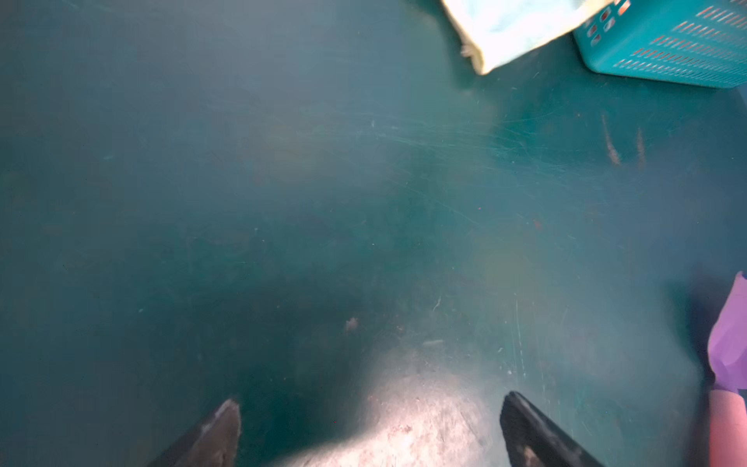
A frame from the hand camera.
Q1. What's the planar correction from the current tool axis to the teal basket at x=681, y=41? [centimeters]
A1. right 28.8; up 13.8

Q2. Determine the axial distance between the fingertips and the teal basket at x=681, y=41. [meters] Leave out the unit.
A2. 0.229

